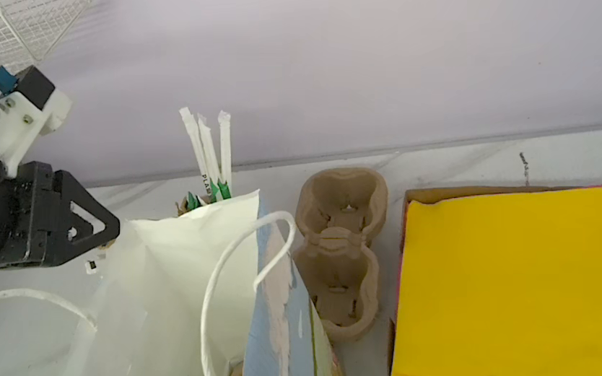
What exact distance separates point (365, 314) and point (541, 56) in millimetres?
353

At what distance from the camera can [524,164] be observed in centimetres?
63.4

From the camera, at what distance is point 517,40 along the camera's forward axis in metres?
0.59

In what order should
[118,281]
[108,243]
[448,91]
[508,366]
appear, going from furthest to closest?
[448,91]
[508,366]
[108,243]
[118,281]

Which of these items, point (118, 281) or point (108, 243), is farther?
point (108, 243)

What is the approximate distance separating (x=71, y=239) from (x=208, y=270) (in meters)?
0.11

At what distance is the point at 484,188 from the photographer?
0.57m

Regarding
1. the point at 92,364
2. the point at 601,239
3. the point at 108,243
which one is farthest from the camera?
the point at 601,239

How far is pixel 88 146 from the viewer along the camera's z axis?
0.82 metres

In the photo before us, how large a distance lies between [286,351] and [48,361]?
473 mm

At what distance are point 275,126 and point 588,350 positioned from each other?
446 millimetres

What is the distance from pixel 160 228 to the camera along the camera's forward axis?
1.139ft

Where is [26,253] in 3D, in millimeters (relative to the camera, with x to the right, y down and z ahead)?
(-184, 41, 306)

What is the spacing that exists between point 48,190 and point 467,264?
38.9 cm

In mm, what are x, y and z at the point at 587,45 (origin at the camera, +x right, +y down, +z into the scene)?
(315, -153, 590)

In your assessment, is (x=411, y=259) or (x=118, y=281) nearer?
(x=118, y=281)

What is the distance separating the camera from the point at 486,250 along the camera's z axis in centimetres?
51.3

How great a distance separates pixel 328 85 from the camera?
0.67 m

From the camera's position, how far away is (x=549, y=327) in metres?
0.46

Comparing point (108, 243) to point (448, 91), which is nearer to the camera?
point (108, 243)

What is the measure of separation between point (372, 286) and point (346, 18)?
29.5 cm

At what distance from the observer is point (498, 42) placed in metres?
0.60

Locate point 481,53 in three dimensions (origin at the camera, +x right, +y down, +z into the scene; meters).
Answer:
(0.211, -0.154, 0.610)
